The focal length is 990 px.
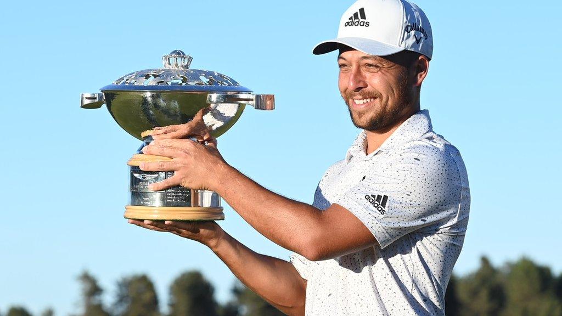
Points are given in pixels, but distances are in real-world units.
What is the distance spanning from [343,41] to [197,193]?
3.04 ft

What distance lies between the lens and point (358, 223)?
395cm

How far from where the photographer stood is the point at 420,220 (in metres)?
4.07

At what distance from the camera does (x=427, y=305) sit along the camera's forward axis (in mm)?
4160

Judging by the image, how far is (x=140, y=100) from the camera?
4383 millimetres

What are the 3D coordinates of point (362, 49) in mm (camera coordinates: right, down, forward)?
(352, -468, 4273)

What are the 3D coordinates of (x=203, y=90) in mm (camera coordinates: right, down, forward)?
(-340, -299, 4359)

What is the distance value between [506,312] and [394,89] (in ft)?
121

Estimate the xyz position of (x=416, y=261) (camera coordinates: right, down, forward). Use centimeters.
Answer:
(57, 44, 416)

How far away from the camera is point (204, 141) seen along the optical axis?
436 cm

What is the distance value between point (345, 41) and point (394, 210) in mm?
807

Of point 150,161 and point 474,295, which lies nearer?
point 150,161

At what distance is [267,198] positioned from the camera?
3.92 meters

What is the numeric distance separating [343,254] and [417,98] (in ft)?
3.18

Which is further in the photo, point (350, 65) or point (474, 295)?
point (474, 295)

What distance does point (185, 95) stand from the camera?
14.2 feet

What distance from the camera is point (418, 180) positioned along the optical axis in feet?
13.2

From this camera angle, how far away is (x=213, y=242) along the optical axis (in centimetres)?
482

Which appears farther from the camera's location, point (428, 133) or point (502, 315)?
point (502, 315)

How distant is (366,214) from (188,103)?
973 millimetres

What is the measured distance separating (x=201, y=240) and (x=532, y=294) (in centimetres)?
3729
